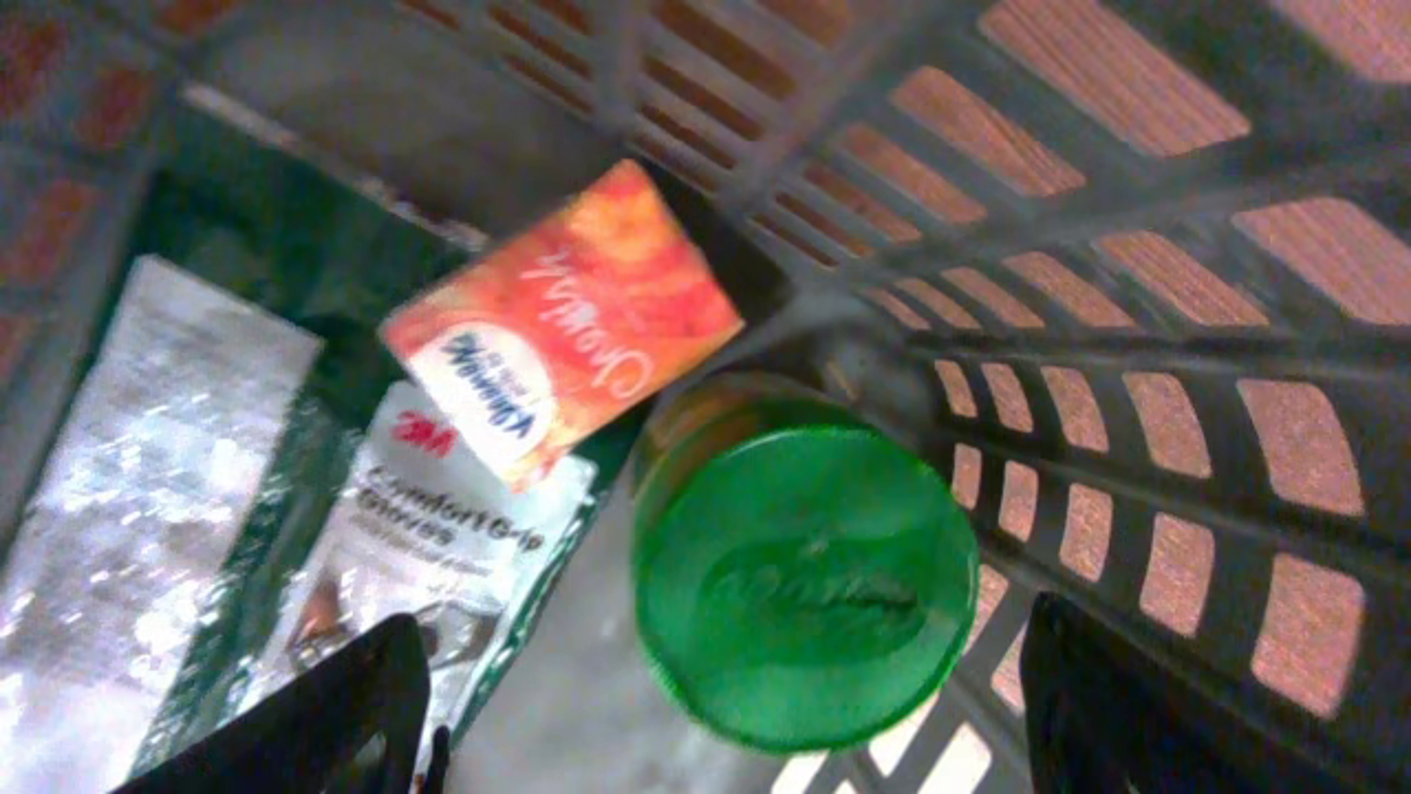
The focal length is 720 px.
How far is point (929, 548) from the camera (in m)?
0.120
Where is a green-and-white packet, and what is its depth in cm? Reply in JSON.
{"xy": [442, 530], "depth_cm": 17.0}
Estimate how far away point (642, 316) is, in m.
0.154
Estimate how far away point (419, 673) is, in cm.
9.5
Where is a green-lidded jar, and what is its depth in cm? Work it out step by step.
Position in the image: (805, 578)
Opposite edges: (656, 665), (962, 512)
Apparent size = √((962 − 656)² + (665 − 512)²) = 342 px
Real size ≈ 5.7 cm
Distance = focal length × real size ÷ apparent size = 720 × 5.7 ÷ 342 = 12.0 cm
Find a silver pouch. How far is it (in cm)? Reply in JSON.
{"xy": [133, 508], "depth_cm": 16.4}
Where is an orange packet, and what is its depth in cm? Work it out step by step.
Position in the image: (561, 320)
Opposite edges: (441, 412), (694, 244)
Apparent size = √((694 − 441)² + (412 − 244)²) = 304 px
Real size ≈ 6.5 cm
Distance = focal length × real size ÷ apparent size = 720 × 6.5 ÷ 304 = 15.4 cm
